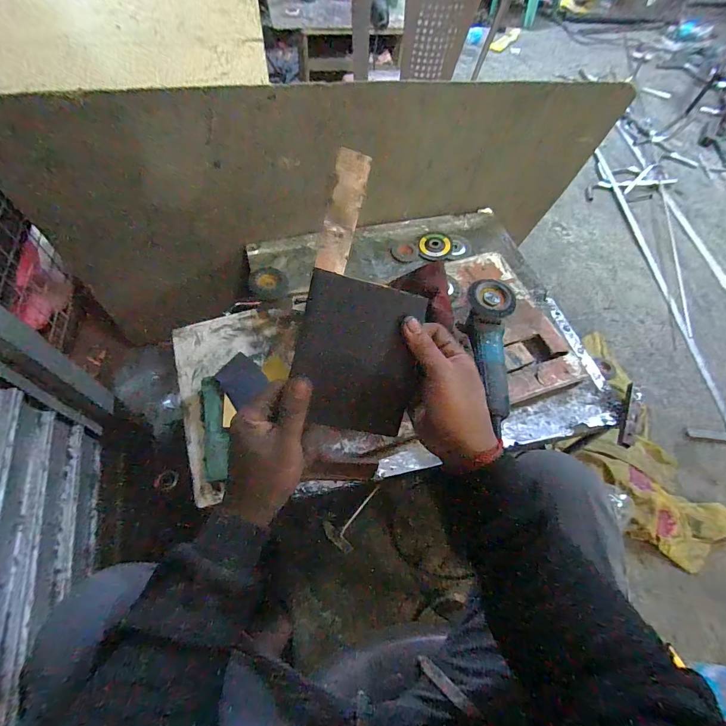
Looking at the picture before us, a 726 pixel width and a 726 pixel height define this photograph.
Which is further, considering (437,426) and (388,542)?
(388,542)

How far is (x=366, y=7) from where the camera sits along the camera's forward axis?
0.925 meters

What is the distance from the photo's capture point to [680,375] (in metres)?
1.168

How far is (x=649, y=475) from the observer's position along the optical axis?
3.256 ft

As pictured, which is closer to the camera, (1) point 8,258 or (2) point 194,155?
(2) point 194,155

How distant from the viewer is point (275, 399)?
32.1cm

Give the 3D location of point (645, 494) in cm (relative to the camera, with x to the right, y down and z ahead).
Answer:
(69.6, 32.3, 90.2)

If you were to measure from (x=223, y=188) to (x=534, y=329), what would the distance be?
2.261ft

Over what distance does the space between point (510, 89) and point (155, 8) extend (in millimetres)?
617

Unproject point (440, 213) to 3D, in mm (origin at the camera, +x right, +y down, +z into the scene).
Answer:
(203, -390, 954)

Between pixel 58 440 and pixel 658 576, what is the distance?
1.320 m

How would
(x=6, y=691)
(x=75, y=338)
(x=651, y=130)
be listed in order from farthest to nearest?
1. (x=651, y=130)
2. (x=75, y=338)
3. (x=6, y=691)

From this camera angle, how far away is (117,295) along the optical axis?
944 millimetres

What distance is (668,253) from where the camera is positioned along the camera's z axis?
1.427 meters

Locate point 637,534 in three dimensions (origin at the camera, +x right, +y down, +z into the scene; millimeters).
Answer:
(661, 414, 882)

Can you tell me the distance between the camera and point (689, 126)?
1.861 metres

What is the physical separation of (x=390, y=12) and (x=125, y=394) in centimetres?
162.1

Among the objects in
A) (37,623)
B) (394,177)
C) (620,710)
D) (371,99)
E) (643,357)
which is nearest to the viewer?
(620,710)

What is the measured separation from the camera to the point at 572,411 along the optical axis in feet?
2.271

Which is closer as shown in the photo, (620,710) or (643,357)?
(620,710)

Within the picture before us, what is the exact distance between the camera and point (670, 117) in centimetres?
201.9

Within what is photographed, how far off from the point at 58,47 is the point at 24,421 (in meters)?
0.547

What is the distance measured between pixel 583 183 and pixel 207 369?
71.51 inches
